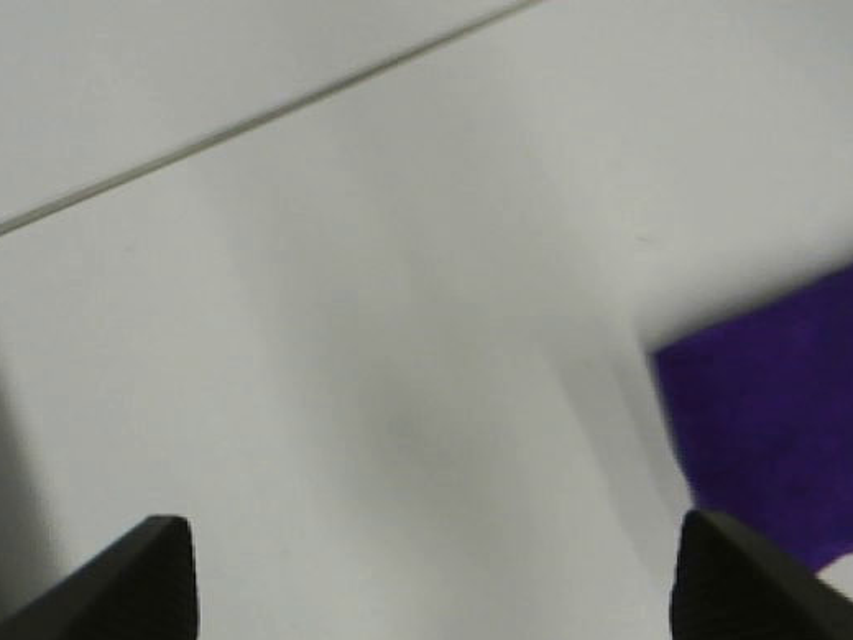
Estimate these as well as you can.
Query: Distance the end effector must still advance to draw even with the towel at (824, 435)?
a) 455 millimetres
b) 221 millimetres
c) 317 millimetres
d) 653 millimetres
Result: b
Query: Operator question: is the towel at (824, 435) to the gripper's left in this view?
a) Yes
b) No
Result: b
